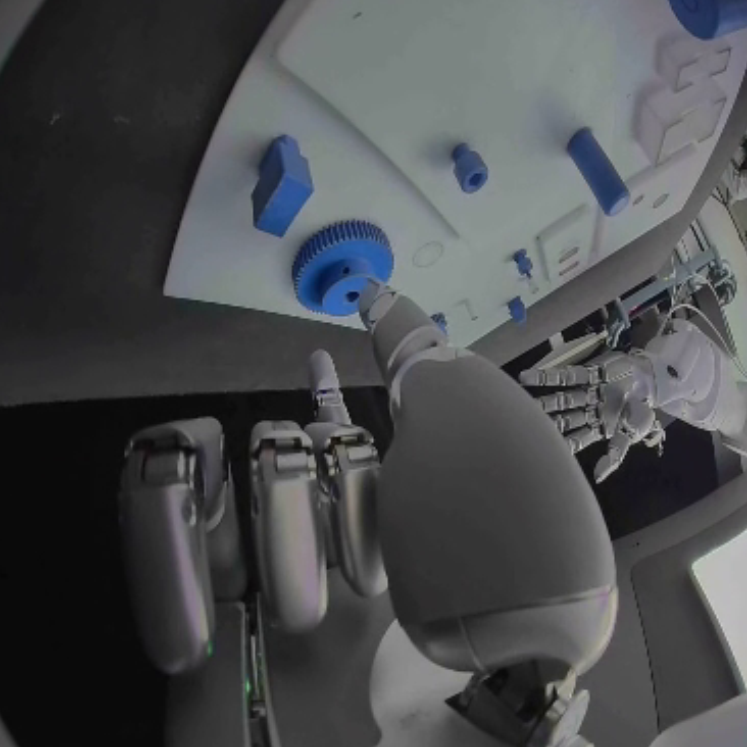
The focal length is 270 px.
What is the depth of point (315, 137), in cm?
8.4
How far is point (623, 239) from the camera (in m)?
0.252
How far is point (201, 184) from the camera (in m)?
0.078
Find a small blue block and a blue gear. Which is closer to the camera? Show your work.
Small blue block: pixel (282, 186), depth ≈ 7.3 cm
Blue gear: pixel (331, 272), depth ≈ 13.5 cm
Depths: 7.3 < 13.5
Closer to the camera: small blue block
